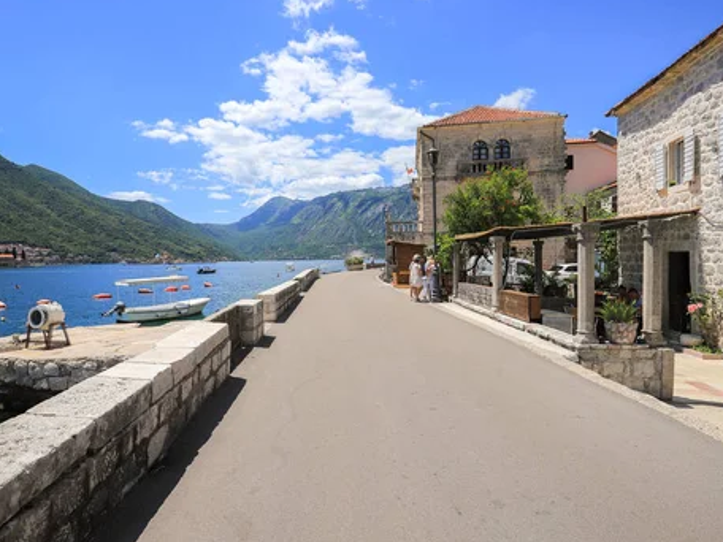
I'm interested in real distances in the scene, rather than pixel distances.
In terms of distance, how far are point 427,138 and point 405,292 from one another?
41.7 ft

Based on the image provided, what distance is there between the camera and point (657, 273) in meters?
10.1

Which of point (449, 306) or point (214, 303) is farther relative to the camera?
point (214, 303)

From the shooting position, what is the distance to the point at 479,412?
530cm

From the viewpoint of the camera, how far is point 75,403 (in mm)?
3039

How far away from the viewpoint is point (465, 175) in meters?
29.8

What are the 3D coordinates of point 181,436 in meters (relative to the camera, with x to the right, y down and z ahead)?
(-1.78, 1.63, 4.29)

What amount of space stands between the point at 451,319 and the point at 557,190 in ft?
67.9

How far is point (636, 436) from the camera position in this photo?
4.81m

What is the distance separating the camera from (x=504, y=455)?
415cm

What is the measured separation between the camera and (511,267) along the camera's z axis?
19666mm

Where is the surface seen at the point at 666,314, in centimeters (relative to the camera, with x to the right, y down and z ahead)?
(832, 119, 1317)

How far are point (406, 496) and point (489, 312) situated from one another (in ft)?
34.5

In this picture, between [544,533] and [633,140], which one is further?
[633,140]

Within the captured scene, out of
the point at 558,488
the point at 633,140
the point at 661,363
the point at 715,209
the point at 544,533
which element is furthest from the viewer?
the point at 633,140

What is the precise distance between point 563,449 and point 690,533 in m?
1.28

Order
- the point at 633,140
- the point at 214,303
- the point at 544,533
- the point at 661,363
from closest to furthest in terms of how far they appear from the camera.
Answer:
the point at 544,533 < the point at 661,363 < the point at 633,140 < the point at 214,303

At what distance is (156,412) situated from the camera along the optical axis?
3739 millimetres

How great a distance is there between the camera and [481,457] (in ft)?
13.4

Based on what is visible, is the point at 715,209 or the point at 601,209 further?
the point at 601,209

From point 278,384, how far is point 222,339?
1.00 m

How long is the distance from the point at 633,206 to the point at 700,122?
3.45 m

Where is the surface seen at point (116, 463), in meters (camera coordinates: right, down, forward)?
(-1.74, 1.37, 3.05)
